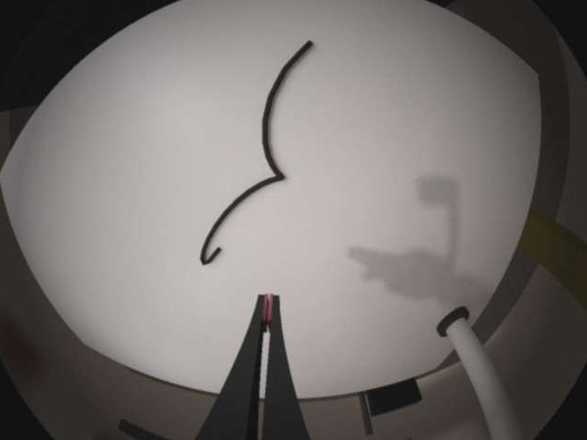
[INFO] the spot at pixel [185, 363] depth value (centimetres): 38.9
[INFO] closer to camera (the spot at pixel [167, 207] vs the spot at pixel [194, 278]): spot at pixel [167, 207]
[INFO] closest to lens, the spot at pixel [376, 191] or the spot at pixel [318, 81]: spot at pixel [318, 81]
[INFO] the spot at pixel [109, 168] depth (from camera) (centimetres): 18.3
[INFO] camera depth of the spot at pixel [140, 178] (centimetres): 19.3
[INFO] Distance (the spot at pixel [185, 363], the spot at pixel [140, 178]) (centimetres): 48.6
